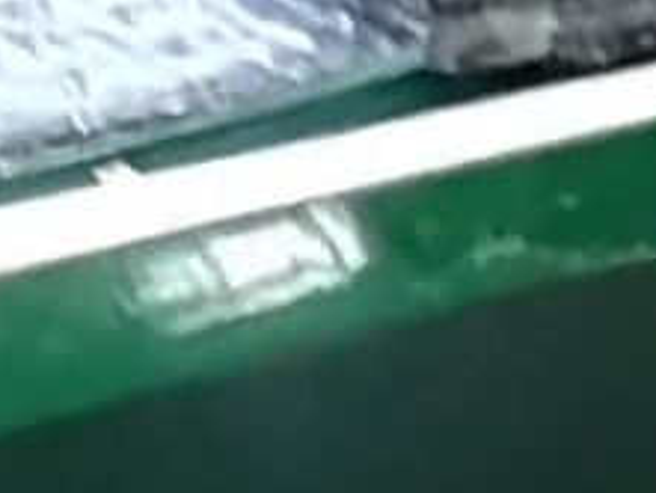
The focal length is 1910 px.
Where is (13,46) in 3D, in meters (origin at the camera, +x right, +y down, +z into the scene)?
(-0.137, -0.087, 0.838)

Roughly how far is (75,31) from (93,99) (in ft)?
0.271

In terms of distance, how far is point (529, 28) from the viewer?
904mm

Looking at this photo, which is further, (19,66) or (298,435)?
(298,435)

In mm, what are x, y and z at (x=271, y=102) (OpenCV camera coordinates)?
(-25, -63, 838)

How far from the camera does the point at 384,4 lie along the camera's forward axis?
88.3cm

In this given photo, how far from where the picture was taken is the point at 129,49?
0.831 metres

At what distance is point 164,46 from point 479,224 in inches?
7.84

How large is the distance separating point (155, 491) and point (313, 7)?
0.512 m

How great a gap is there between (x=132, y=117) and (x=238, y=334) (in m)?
0.126

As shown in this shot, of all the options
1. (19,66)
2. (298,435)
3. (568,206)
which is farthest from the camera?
(298,435)

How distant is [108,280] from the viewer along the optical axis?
32.21 inches

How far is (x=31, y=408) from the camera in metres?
0.811

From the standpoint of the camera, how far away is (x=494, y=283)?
3.169 feet

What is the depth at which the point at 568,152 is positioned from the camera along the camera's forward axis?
3.101ft

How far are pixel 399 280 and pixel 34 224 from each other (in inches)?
8.12

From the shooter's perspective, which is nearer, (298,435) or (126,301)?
(126,301)

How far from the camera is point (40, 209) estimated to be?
2.592 ft

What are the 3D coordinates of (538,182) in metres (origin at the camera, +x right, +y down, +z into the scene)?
(0.105, -0.032, 0.951)

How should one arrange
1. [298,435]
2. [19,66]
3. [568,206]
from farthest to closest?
[298,435]
[568,206]
[19,66]

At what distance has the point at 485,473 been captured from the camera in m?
1.332

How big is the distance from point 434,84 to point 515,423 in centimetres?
47.0

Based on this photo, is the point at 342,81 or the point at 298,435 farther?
the point at 298,435
